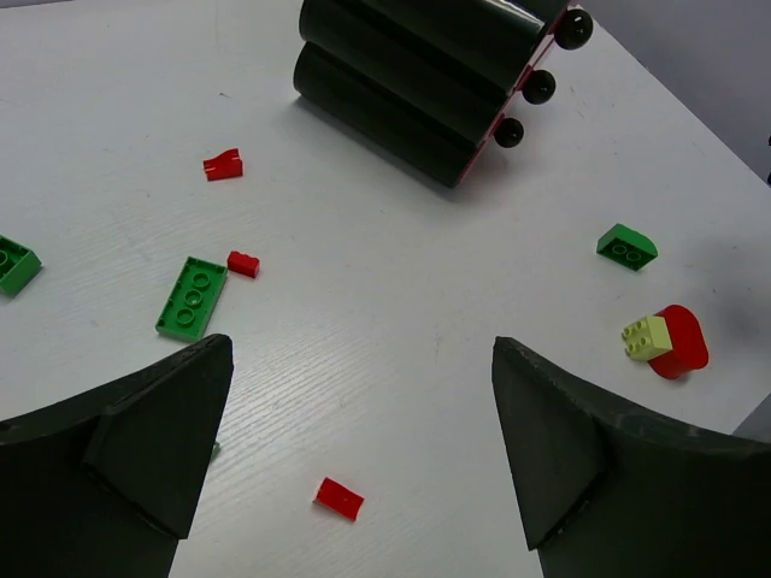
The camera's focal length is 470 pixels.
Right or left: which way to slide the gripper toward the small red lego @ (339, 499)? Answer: left
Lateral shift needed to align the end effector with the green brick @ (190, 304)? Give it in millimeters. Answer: 135 mm to the left
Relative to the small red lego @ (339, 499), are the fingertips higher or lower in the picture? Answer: higher
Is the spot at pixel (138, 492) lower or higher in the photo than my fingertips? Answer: lower
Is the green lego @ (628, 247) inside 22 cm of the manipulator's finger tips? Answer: no
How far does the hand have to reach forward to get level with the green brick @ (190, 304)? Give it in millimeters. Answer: approx. 136 mm
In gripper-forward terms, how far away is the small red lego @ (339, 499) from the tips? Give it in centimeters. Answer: approx. 1.2 cm
